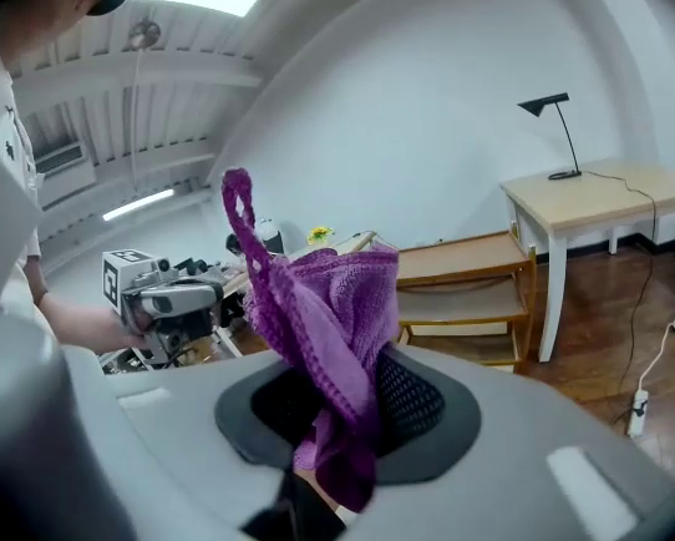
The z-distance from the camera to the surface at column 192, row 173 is 2.97m.
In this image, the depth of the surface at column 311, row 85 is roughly 1.26m.
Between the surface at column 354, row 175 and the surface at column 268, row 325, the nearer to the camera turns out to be the surface at column 268, row 325.
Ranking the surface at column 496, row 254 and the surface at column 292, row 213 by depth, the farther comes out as the surface at column 292, row 213.
